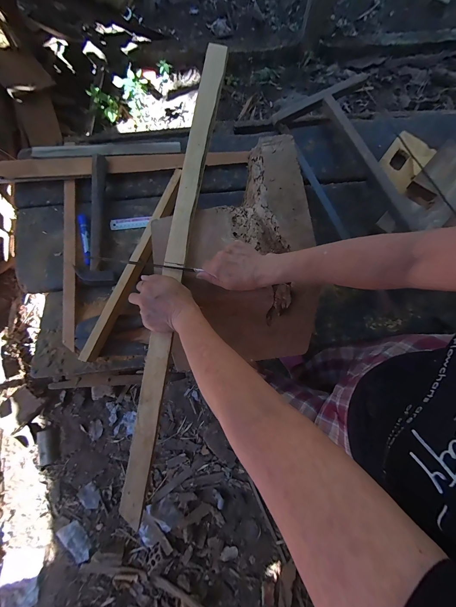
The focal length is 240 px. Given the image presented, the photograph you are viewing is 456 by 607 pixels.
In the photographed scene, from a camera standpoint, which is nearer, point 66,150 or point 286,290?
point 286,290

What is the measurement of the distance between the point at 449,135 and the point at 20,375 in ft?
6.162

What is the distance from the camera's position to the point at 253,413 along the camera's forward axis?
0.218 m

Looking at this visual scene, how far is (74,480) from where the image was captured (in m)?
1.054

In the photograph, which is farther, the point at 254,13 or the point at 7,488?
the point at 254,13

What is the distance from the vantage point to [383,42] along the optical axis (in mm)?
1535

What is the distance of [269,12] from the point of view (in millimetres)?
1665

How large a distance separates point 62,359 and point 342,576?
63.0cm

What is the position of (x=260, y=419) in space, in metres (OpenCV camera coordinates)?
(0.028, 0.102, 0.211)

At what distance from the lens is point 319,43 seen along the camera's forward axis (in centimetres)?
141.8

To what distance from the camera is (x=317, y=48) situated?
1.414m

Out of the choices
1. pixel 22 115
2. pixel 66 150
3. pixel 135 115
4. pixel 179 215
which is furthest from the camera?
pixel 135 115

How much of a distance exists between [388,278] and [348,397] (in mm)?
214

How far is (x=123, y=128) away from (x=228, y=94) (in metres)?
0.684

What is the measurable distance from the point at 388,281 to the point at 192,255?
32.4 centimetres

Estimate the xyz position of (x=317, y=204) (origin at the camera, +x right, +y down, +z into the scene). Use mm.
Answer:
(242, -270, 655)

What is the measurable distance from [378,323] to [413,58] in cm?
199.6

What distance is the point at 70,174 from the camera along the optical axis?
0.630 metres

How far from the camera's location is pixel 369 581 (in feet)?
0.403

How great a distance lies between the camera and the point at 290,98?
143.9 centimetres

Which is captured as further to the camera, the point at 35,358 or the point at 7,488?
the point at 7,488

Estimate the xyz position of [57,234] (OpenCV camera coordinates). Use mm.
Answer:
(-440, -178, 624)

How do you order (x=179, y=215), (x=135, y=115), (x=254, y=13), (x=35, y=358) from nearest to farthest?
(x=179, y=215)
(x=35, y=358)
(x=135, y=115)
(x=254, y=13)
